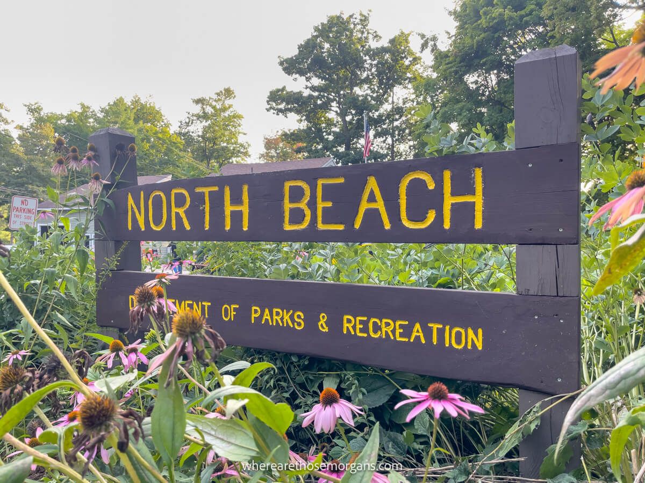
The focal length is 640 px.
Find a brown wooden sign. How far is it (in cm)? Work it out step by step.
Pixel: (367, 204)
Endpoints: (103, 220), (577, 194)
Apparent size = sqrt((577 - 103)**2 + (220 - 194)**2) = 475 px
True size ~ 199.7 cm
Depth = focal length * true size / apparent size = 640 * 199.7 / 475 = 269.1 cm
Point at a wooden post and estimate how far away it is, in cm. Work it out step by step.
Pixel: (116, 177)
Endpoints: (113, 127), (113, 336)
Apparent size = 336 - 127 = 209 px
True size ~ 122.6 cm
Depth = focal length * true size / apparent size = 640 * 122.6 / 209 = 375.4 cm
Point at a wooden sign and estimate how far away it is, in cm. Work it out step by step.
Pixel: (387, 216)
Endpoints: (97, 247), (577, 254)
Apparent size = sqrt((577 - 97)**2 + (254 - 247)**2) = 480 px
True size ~ 193.9 cm
Depth = focal length * true size / apparent size = 640 * 193.9 / 480 = 258.5 cm
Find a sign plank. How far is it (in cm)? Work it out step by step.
Pixel: (384, 326)
Endpoints: (100, 293), (577, 348)
Apparent size = sqrt((577 - 100)**2 + (348 - 293)**2) = 480 px
True size ~ 194.7 cm
Depth = focal length * true size / apparent size = 640 * 194.7 / 480 = 259.6 cm
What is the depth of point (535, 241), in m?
2.359
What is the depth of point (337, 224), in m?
2.806
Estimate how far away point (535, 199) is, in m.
2.363
